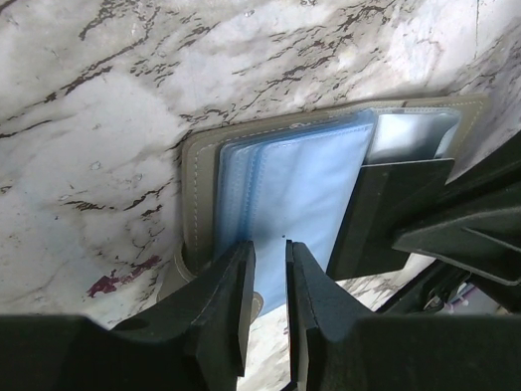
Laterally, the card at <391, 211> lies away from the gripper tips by 6 cm right.
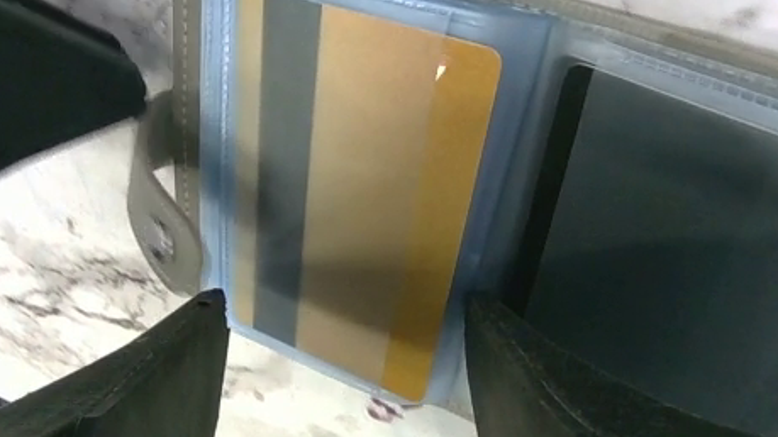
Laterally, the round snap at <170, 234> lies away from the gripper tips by 4 cm left.
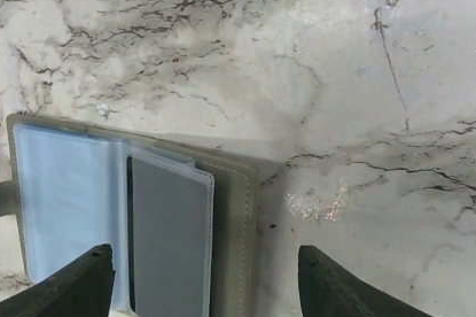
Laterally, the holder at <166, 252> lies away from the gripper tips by 2 cm left.
